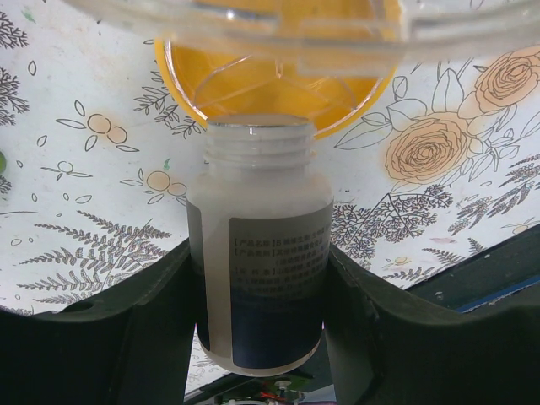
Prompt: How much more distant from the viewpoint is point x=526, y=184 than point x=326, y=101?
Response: 5.0 centimetres behind.

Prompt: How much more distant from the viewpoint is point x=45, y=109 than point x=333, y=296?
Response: 2.0 centimetres behind.

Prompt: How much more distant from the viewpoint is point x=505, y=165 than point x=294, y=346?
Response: 5.3 centimetres behind.

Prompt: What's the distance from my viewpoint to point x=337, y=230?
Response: About 19.4 centimetres.

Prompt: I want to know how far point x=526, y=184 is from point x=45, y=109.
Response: Around 23.2 centimetres, point to point.

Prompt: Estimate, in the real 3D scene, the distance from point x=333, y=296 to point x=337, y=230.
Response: Just about 8.9 centimetres.

